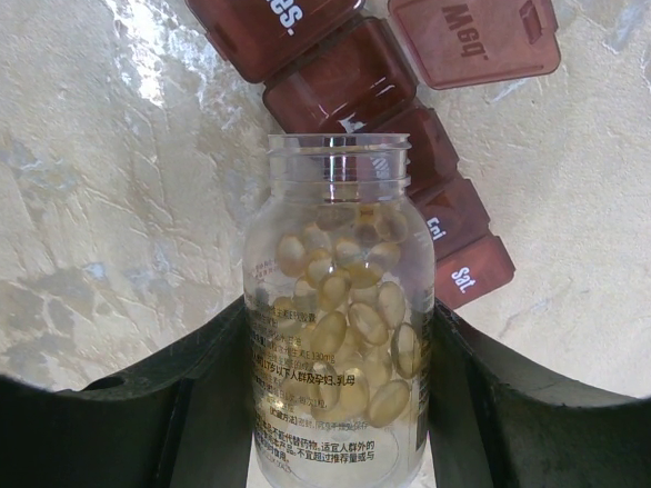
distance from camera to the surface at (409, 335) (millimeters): 106
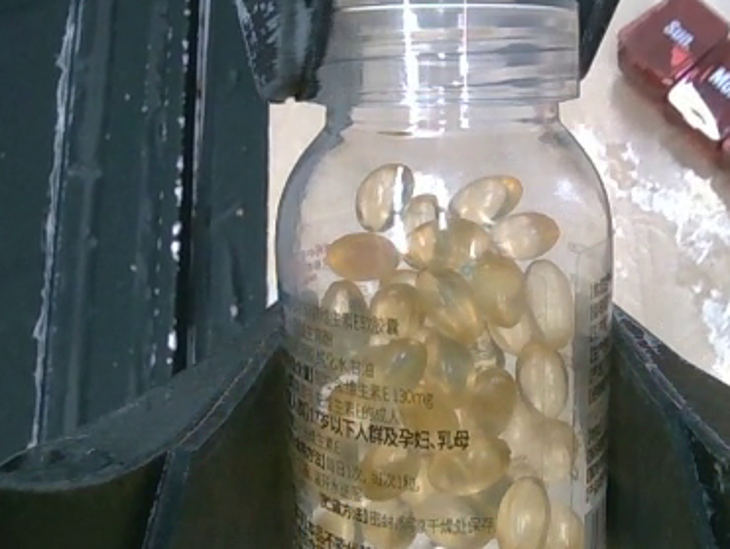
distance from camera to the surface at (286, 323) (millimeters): 113
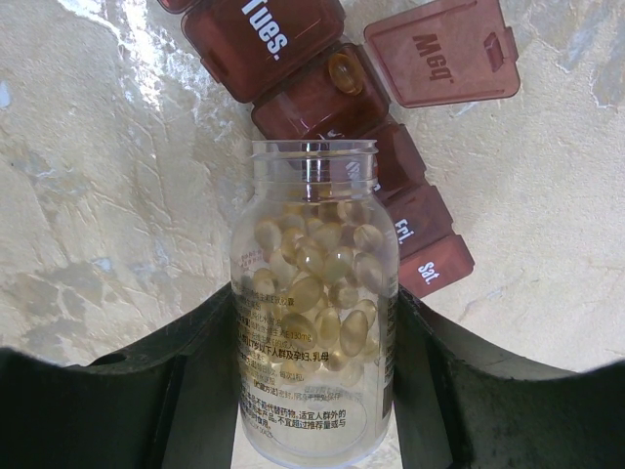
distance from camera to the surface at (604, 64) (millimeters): 143
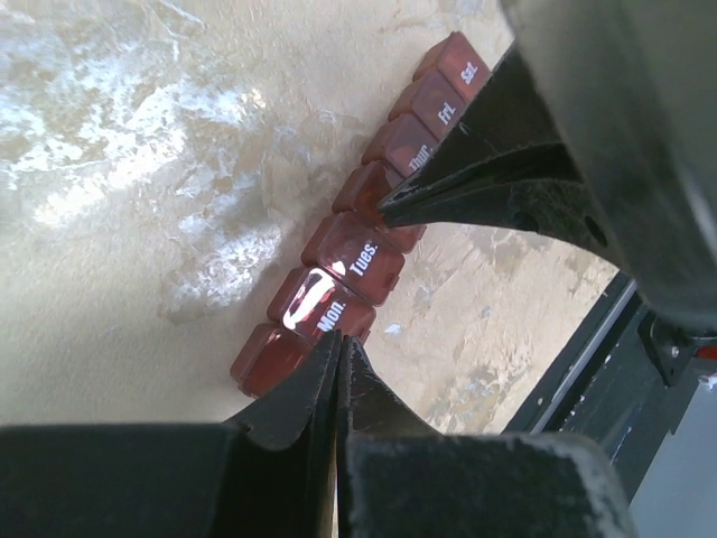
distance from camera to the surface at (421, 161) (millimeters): 205
